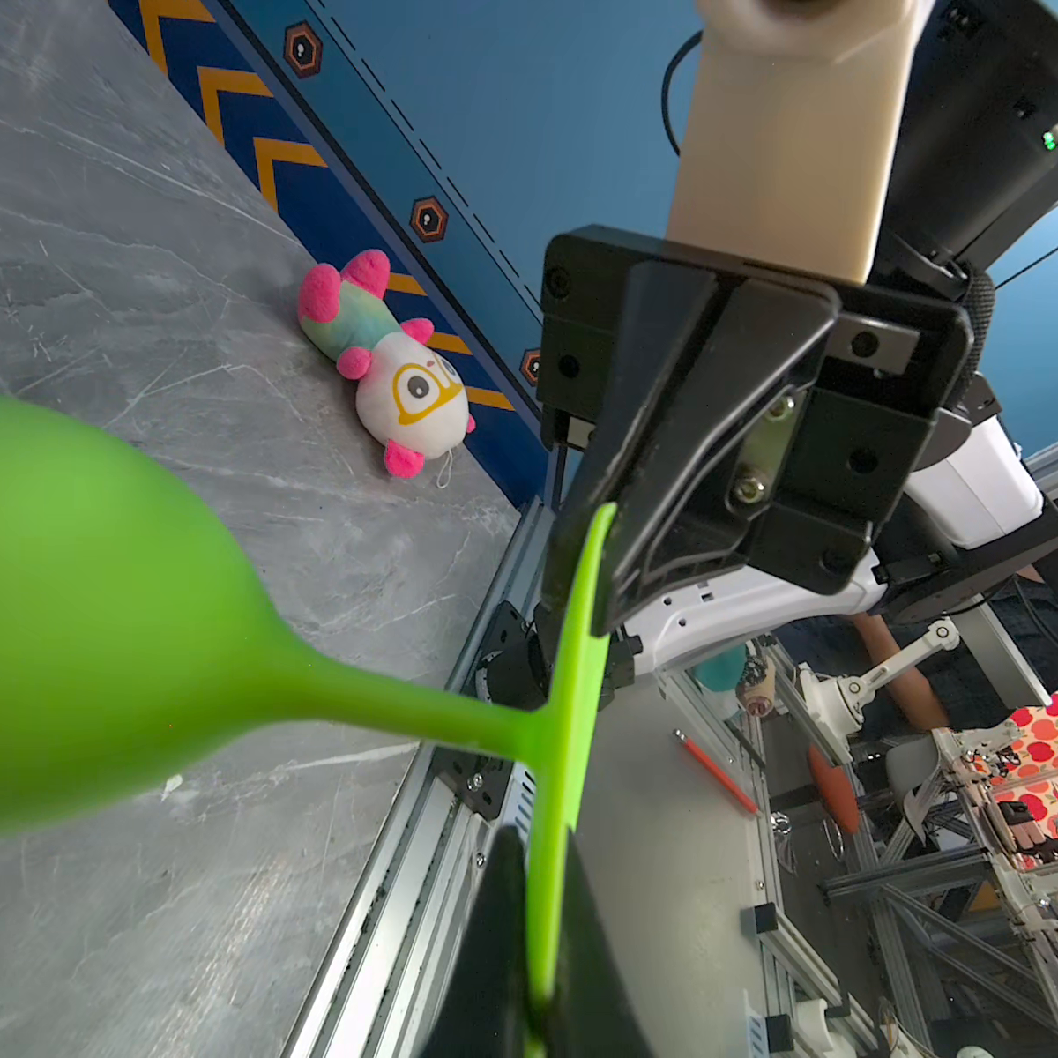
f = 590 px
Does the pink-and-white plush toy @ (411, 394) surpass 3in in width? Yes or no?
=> yes
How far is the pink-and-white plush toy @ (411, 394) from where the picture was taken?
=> 0.544m
